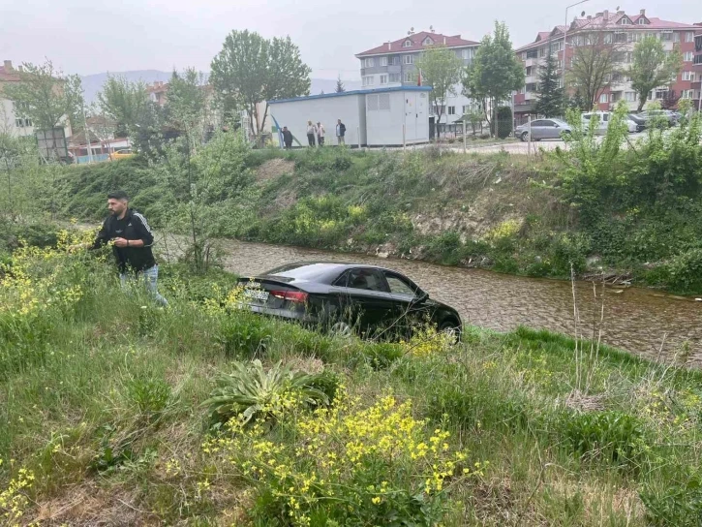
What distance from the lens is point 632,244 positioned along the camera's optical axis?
16.6m

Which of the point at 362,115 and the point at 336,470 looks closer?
the point at 336,470

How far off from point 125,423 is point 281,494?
67.7 inches

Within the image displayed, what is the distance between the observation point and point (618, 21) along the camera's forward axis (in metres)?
67.5

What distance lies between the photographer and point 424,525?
2.78m

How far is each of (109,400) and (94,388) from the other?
312 mm

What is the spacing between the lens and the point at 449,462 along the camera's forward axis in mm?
2933

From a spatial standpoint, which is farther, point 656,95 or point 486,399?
point 656,95

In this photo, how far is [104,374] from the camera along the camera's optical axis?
15.5ft

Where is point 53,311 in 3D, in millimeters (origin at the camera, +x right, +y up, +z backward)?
(-3243, -523, -6031)

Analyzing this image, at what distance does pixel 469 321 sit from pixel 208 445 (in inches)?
379

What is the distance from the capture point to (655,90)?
63152 mm

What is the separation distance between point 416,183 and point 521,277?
7.58m

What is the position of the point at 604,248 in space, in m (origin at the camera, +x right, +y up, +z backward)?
(7.82, 0.46, -17.01)

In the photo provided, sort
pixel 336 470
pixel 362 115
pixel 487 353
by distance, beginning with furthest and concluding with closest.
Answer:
pixel 362 115, pixel 487 353, pixel 336 470

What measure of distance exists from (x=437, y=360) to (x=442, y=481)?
2.66 m

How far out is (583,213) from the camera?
1804cm

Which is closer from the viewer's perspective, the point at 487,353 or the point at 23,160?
the point at 487,353

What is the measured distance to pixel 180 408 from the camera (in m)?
4.26

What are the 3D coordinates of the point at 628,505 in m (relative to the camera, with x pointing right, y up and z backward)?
(1.59, -1.38, -3.15)

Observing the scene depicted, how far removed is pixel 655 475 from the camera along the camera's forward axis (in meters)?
3.60

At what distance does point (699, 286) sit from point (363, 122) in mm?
20941

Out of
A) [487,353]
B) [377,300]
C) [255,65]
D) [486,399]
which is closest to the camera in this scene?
[486,399]
